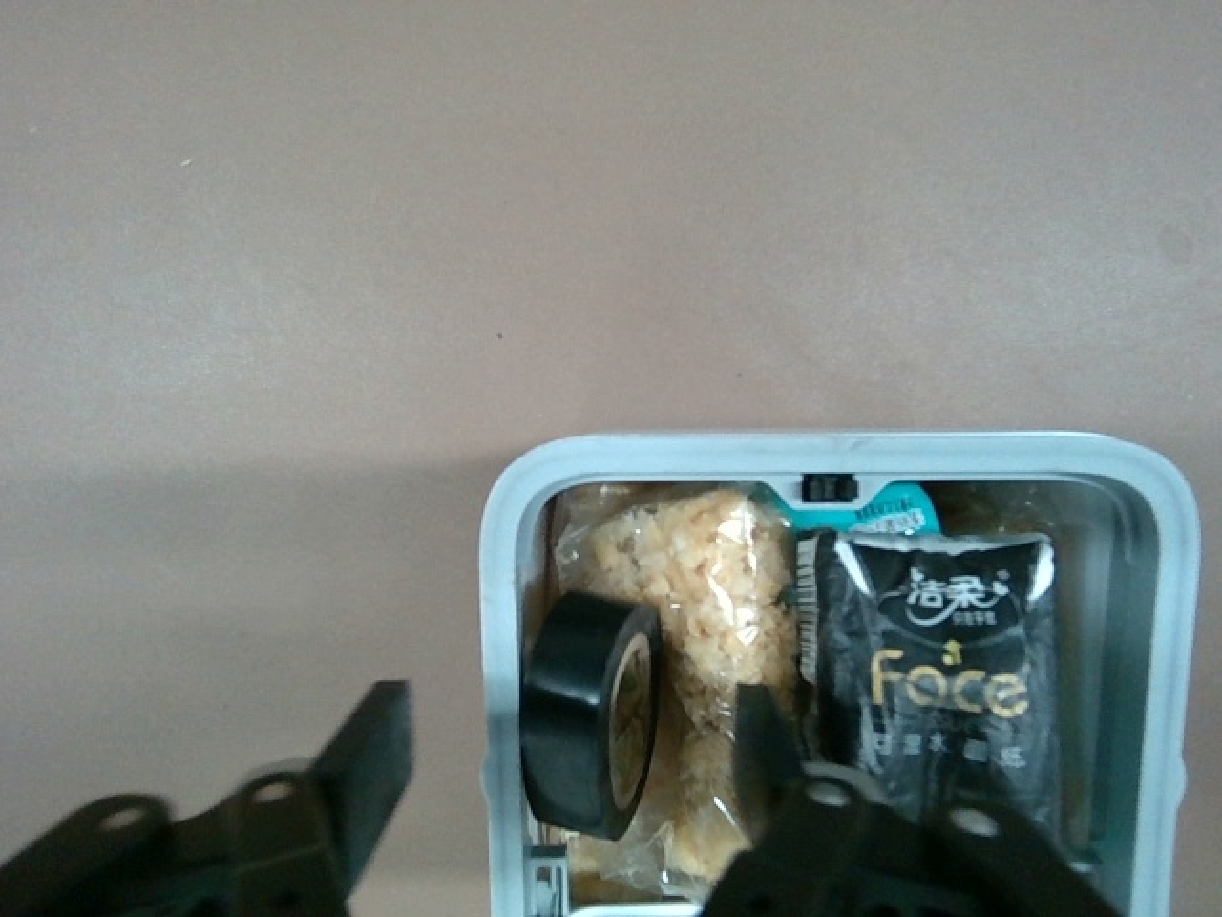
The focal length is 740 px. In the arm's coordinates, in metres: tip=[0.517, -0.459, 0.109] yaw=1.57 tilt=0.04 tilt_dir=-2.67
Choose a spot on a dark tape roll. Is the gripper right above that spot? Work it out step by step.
Dark tape roll: at (592, 669)
Going straight down, the gripper lands at: (570, 746)
Gap right in the image ≈ 0.006 m
Gap up in the image ≈ 0.020 m
Image right, in the arm's axes = (cos(yaw), sin(yaw)) = (cos(1.57), sin(1.57)) = (0.001, 1.000)
Image up, in the arm's axes = (-sin(yaw), cos(yaw)) = (-1.000, 0.001)
Move = gap right × image right + gap up × image up = 0.006 × (0.001, 1.000) + 0.020 × (-1.000, 0.001) = (-0.020, 0.006) m
Target = tip + move = (0.517, -0.459) + (-0.020, 0.006) = (0.497, -0.453) m
Distance to move = √((-0.020)² + 0.006²) = 0.021 m
Lined up (within 0.02 m)? 0.021 ≥ 0.02, so no
